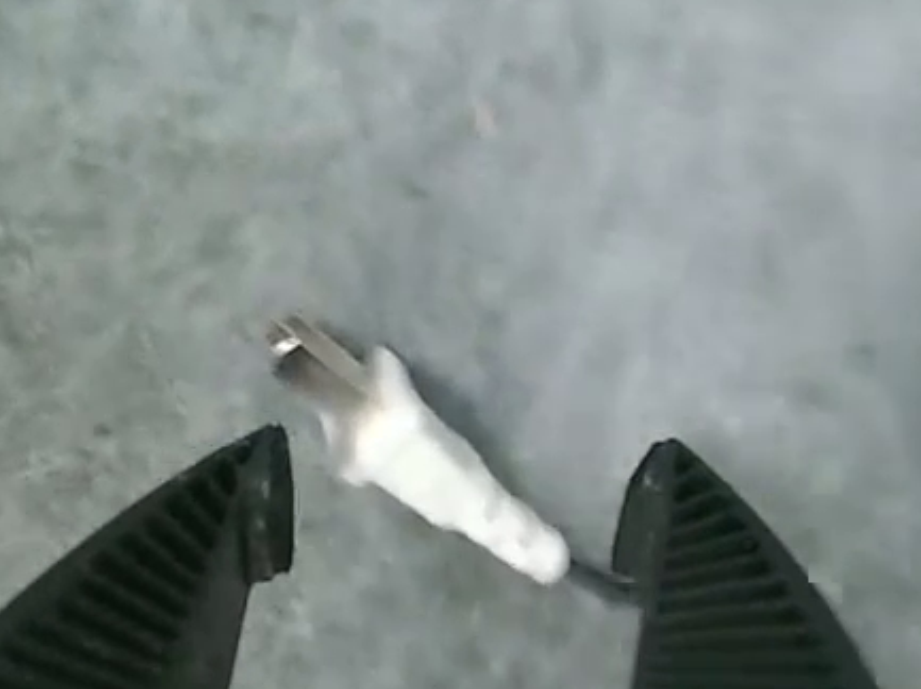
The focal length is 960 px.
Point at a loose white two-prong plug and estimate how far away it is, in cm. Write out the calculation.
Position in the image: (407, 456)
Edges: (273, 324), (543, 584)
Span in the image = sqrt((543 - 273)**2 + (584 - 324)**2) = 375 px
True span ~ 5.9 cm
Depth = focal length * true span / span in the image = 960 * 5.9 / 375 = 15.1 cm
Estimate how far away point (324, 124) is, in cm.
13.1
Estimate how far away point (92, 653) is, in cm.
8.7
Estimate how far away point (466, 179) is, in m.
0.131
